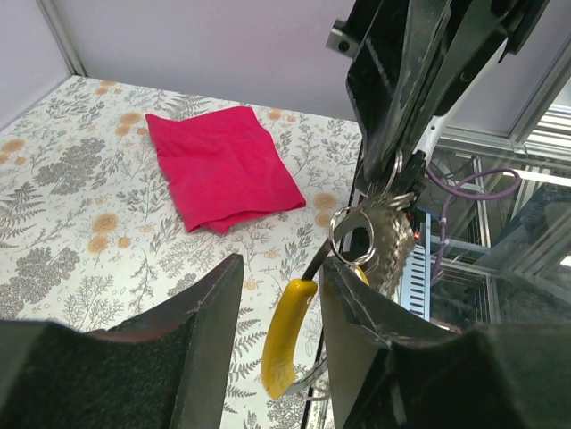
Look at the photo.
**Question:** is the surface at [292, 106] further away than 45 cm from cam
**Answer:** yep

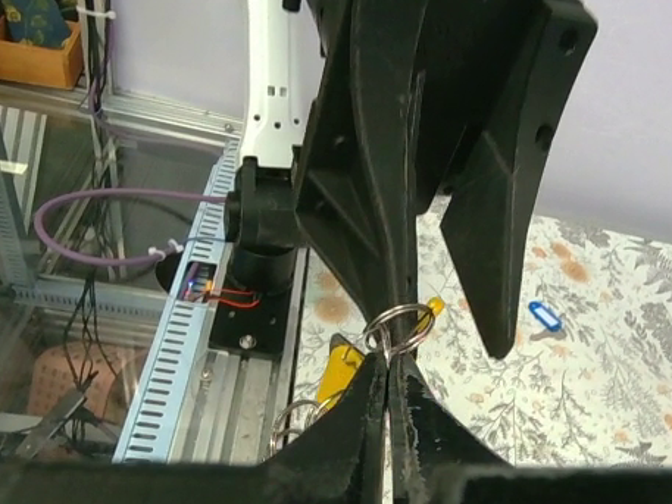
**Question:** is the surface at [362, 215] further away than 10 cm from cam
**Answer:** yep

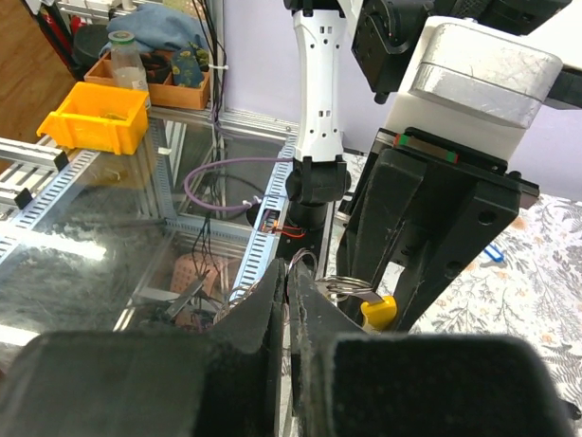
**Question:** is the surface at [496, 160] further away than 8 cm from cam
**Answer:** yep

